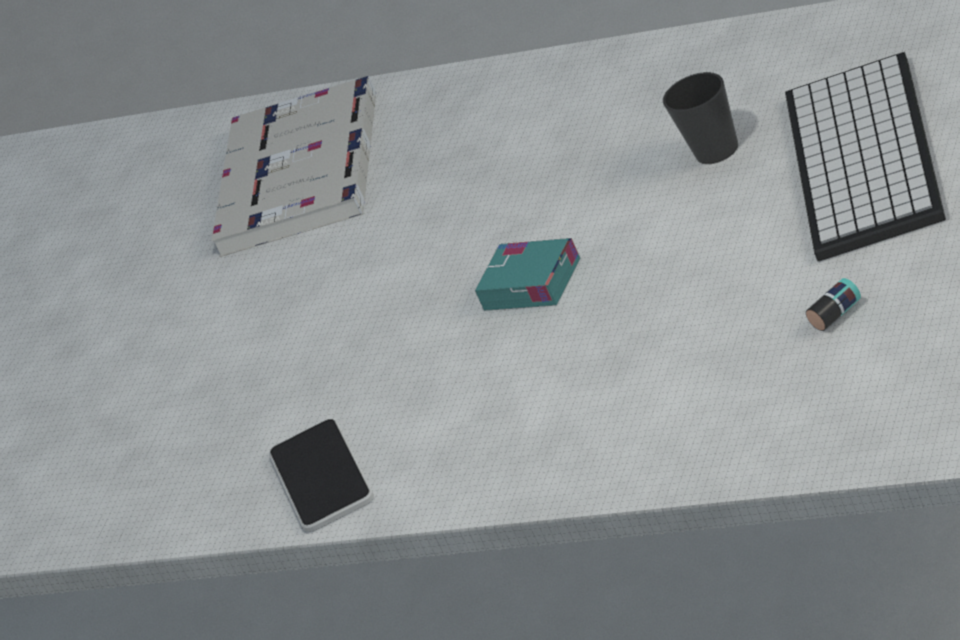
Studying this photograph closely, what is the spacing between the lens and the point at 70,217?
13.594 ft

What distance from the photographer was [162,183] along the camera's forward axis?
4127mm

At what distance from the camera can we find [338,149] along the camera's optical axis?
3.996 meters

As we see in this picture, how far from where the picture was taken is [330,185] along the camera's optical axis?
3.942 m

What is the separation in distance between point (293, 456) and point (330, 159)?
502mm

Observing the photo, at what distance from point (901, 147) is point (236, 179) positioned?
31.53 inches

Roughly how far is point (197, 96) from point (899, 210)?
2361 millimetres

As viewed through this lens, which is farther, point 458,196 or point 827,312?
point 458,196

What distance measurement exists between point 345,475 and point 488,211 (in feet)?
1.378

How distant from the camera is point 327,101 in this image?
4088 millimetres

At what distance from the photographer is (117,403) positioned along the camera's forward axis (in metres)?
3.799

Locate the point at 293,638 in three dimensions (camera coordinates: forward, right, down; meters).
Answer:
(4.525, -0.231, 0.394)

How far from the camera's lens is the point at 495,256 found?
12.145 ft

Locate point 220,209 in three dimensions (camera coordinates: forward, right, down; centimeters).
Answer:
(398.7, -28.3, -12.0)

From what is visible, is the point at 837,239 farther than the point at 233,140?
No

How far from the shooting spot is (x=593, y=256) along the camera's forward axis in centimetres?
368.8

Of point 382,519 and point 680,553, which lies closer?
point 382,519
